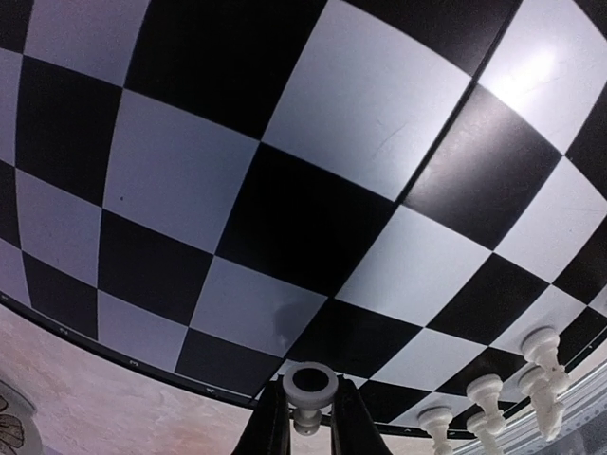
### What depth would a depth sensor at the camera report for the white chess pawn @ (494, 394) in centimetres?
Around 10.8 centimetres

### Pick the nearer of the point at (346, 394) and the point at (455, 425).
The point at (346, 394)

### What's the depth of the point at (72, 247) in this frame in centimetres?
Around 8.1 centimetres

